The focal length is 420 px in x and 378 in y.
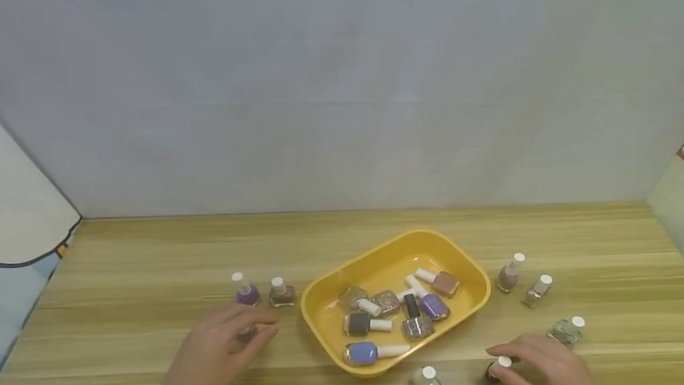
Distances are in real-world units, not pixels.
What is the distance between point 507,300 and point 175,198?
1.841 ft

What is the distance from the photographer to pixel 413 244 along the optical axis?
0.627 metres

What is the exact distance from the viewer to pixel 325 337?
0.567 m

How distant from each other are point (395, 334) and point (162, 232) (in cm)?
42.9

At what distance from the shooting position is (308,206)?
736 mm

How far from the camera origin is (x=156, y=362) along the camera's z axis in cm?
55.0

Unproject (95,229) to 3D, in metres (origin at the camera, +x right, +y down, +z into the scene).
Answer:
(-0.420, 0.072, 0.742)

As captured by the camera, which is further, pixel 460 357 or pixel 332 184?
pixel 332 184

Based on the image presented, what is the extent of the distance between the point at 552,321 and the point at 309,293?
347mm

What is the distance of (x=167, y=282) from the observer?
2.081 feet

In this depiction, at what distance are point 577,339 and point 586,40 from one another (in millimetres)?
429

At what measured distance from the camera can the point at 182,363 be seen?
0.424 m

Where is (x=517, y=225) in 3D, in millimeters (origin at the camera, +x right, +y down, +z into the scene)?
(300, 63, 694)

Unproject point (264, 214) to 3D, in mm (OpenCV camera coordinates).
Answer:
(-135, 44, 748)

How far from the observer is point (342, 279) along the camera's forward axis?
0.616m

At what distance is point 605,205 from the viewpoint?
714mm

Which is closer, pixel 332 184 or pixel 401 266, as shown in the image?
pixel 401 266

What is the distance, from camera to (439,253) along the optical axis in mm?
626

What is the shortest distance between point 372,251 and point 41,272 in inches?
20.53

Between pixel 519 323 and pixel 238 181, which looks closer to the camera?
pixel 519 323

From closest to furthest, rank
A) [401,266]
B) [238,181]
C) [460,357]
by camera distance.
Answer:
[460,357] < [401,266] < [238,181]

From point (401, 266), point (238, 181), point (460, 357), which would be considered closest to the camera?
point (460, 357)

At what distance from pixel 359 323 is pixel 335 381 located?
0.287 ft
